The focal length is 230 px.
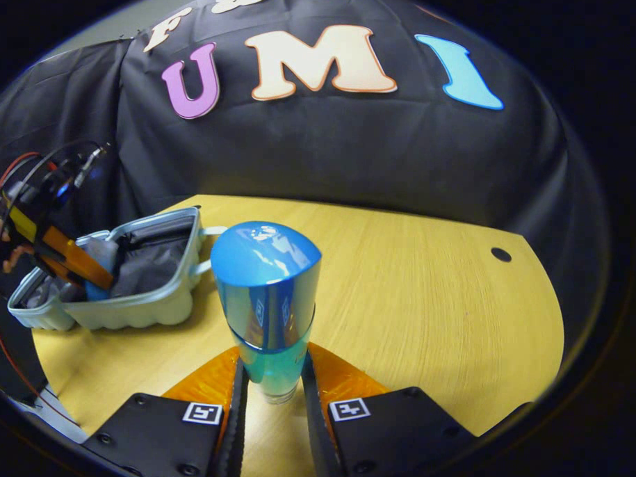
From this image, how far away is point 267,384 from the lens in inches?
3.89

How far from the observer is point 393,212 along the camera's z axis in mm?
607

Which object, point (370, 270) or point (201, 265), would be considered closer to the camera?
point (201, 265)

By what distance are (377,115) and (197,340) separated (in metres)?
0.63

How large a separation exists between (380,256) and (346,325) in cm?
19.1

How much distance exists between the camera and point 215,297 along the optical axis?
0.31 m

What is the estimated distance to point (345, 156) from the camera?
55.7 centimetres

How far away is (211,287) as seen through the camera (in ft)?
1.10

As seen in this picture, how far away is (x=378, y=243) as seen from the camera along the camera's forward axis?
47.1 centimetres

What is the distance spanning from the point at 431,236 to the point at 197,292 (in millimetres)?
519

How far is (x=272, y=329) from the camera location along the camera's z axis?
0.07 meters

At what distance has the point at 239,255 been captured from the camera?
67 mm

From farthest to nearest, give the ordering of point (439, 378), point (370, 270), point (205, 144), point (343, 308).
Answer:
point (205, 144), point (370, 270), point (343, 308), point (439, 378)

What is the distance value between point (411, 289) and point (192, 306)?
1.141ft

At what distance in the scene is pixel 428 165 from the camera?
50.1 cm

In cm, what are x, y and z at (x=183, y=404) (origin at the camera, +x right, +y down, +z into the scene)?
(-4.7, 7.3, 5.1)

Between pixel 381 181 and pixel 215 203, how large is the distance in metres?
0.53

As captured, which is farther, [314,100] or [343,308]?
[314,100]

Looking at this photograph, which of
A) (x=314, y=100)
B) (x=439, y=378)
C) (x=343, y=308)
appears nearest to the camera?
(x=439, y=378)

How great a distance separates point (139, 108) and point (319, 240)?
0.93 meters

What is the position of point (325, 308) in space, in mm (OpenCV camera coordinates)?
(14, 113, 307)

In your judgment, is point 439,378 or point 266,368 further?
point 439,378

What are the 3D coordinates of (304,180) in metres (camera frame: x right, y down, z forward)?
(-0.035, -0.191, 0.631)
